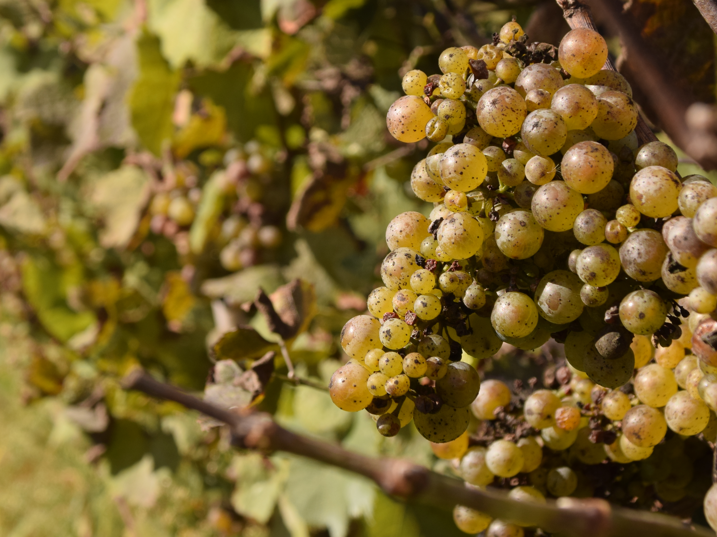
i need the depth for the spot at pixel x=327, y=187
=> 0.448 m
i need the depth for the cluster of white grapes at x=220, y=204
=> 0.512 m
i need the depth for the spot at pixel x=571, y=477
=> 0.271 m
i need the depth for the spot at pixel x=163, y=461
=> 0.543 m
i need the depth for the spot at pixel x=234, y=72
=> 0.496 m
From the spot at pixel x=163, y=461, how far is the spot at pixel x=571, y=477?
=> 0.307 m
